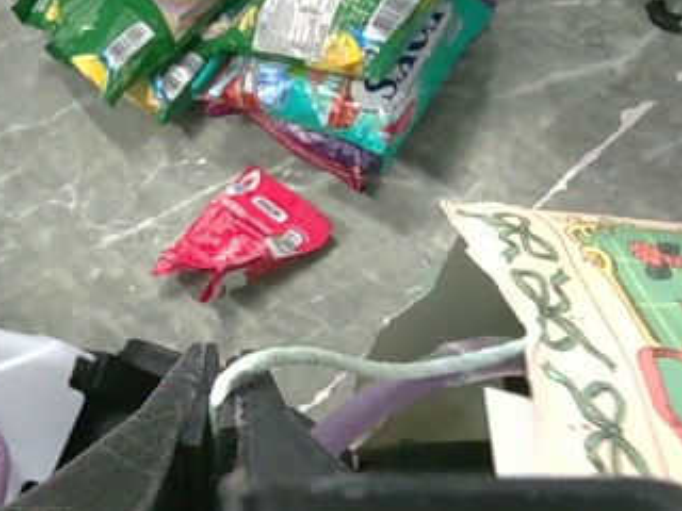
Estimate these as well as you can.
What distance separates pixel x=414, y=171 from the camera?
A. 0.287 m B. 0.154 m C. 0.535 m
C.

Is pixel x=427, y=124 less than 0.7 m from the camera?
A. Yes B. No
A.

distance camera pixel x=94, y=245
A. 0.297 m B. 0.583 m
B.

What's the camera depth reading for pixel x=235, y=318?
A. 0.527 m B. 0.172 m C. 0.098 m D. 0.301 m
A.

